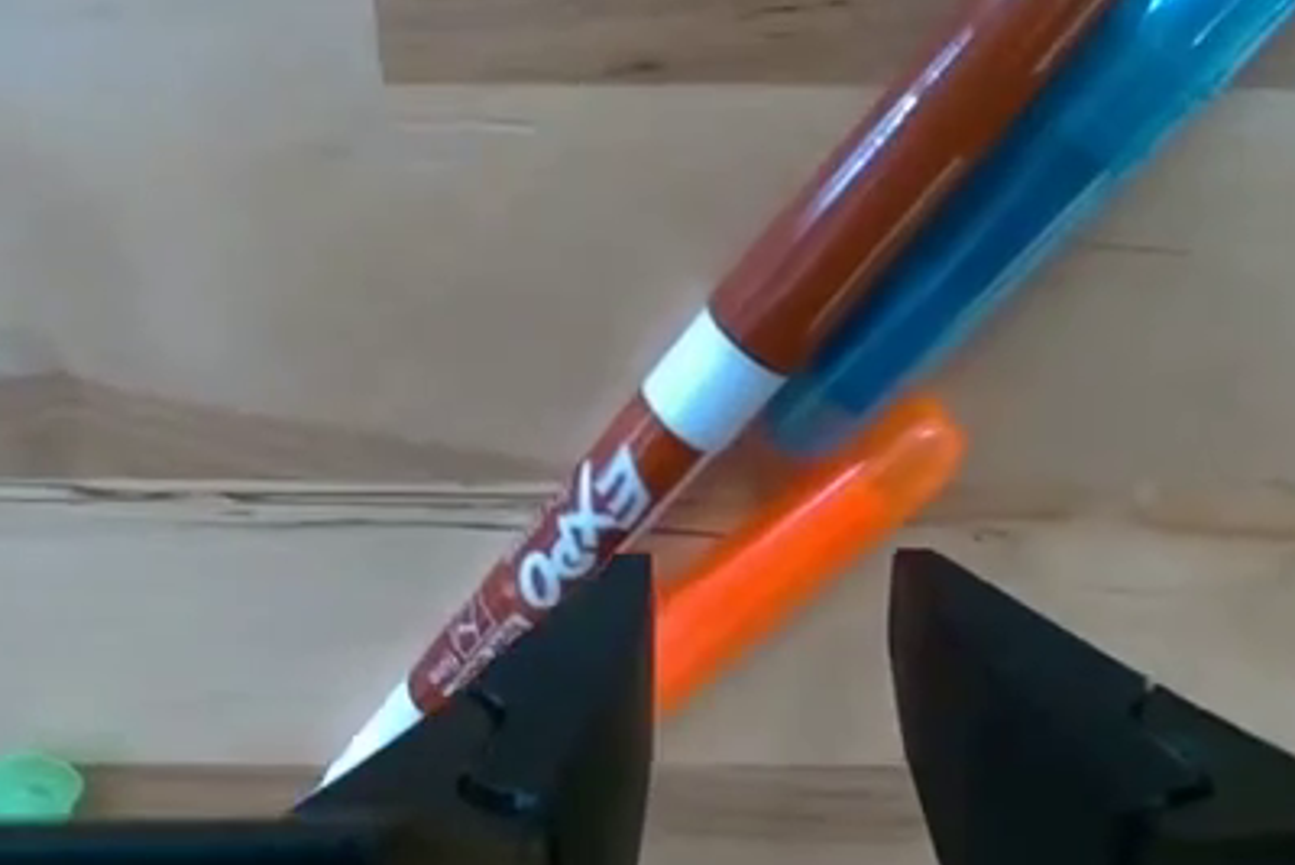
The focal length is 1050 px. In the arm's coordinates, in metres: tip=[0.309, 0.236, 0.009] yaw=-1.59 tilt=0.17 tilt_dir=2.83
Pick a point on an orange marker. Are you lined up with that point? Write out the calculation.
Orange marker: pixel (752, 578)
Where the gripper would land: (779, 508)
Gap right in the picture ≈ -0.003 m
Gap up in the picture ≈ -0.009 m
Picture right, in the arm's axes = (cos(yaw), sin(yaw)) = (cos(-1.59), sin(-1.59)) = (-0.019, -1.000)
Picture up, in the arm's axes = (-sin(yaw), cos(yaw)) = (1.000, -0.019)
Move = gap right · picture right + gap up · picture up = -0.003 · (-0.019, -1.000) + (-0.009) · (1.000, -0.019) = (-0.009, 0.003) m
New position = tip + move = (0.309, 0.236) + (-0.009, 0.003) = (0.300, 0.239) m
Distance to move = √((-0.009)² + 0.003²) = 0.009 m
Lined up (within 0.02 m)? 0.009 < 0.02, so yes
